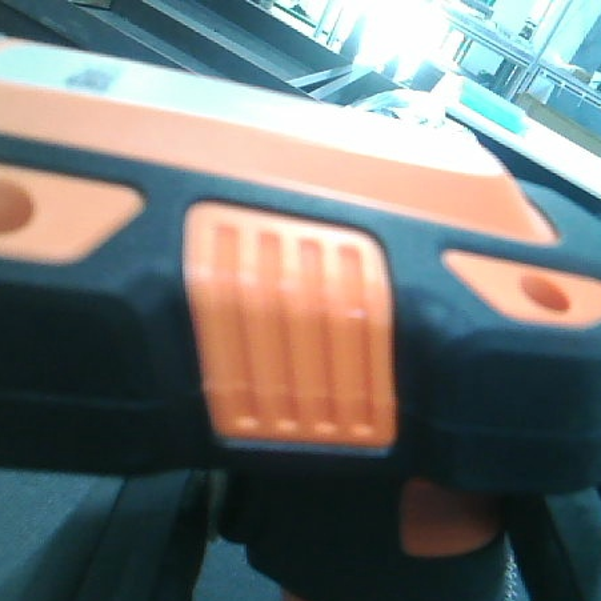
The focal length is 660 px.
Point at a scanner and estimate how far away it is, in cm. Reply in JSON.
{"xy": [291, 335], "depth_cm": 5.7}
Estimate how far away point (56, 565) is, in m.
0.078
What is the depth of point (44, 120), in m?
0.063
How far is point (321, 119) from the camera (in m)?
0.080
